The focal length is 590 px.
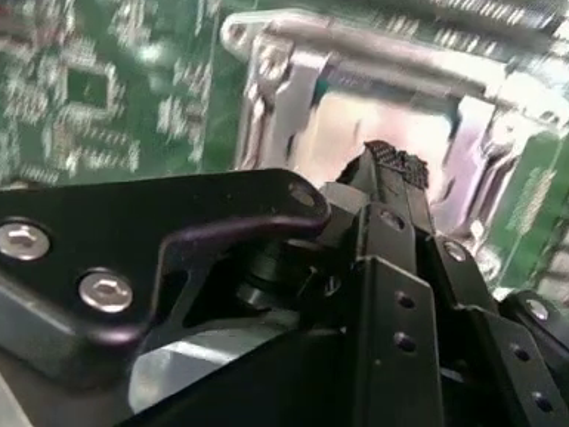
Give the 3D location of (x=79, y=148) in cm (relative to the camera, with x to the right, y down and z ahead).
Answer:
(-6.8, -2.2, 20.3)

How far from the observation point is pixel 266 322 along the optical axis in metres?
0.107

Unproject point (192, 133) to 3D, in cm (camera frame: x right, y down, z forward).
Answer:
(-2.9, -2.5, 19.1)

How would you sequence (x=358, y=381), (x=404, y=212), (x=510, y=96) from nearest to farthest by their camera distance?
(x=358, y=381) → (x=404, y=212) → (x=510, y=96)

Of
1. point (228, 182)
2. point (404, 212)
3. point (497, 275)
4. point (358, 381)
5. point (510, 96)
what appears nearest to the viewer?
point (358, 381)

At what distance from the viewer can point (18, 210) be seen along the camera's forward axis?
0.077 m

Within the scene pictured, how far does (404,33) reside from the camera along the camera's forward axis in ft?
0.525

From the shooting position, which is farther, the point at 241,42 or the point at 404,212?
the point at 241,42

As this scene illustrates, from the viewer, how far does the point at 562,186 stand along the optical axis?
6.78 inches

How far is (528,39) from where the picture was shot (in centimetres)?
15.4

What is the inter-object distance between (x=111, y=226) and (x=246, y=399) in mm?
30

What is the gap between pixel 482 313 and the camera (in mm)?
98

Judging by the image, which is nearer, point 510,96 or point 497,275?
point 510,96

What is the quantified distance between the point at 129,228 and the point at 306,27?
10.2 cm

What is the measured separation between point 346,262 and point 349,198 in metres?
0.026

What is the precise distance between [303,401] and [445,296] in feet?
0.144

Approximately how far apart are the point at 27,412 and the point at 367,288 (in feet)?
0.157

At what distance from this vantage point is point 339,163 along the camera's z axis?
17.7 cm

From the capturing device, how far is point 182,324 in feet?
0.324

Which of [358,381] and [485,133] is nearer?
[358,381]

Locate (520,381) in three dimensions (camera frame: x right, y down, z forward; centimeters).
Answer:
(3.5, 2.5, 8.3)

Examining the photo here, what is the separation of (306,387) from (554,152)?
5.01 inches

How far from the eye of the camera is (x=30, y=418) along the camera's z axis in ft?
0.215
